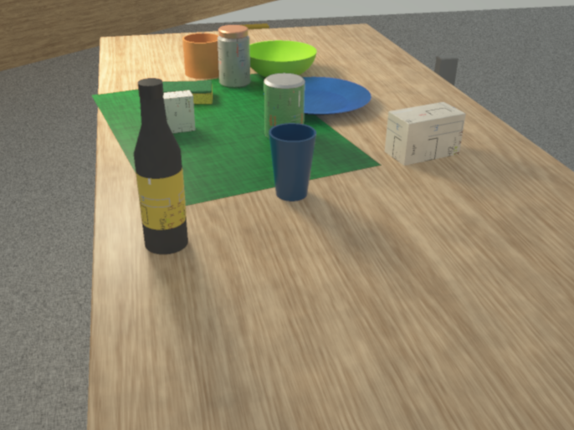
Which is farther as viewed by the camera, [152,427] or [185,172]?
[185,172]

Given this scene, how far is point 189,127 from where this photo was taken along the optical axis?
1.209 meters

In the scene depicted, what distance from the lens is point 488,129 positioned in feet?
4.067

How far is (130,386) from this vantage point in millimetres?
648

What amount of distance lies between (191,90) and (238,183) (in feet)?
1.239

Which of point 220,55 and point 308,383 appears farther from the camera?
point 220,55

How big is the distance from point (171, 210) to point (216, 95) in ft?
2.018

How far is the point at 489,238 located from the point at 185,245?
0.428 meters

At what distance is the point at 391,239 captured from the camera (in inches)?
35.11

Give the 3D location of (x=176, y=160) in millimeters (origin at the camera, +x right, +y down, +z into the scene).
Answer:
(-140, -69, 798)

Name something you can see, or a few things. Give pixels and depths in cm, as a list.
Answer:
- plate (333, 95): 137.9 cm
- can (284, 100): 112.7 cm
- jar (233, 56): 138.1 cm
- bowl (281, 53): 156.2 cm

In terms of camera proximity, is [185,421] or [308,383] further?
[308,383]

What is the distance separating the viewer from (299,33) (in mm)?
1835

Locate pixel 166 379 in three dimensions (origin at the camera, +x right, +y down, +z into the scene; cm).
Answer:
(-12.6, 17.1, 65.6)

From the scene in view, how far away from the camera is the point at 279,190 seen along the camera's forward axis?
0.979m

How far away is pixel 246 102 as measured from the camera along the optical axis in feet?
4.427

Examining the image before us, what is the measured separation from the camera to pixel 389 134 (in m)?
1.116

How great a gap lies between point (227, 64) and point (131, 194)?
20.05 inches
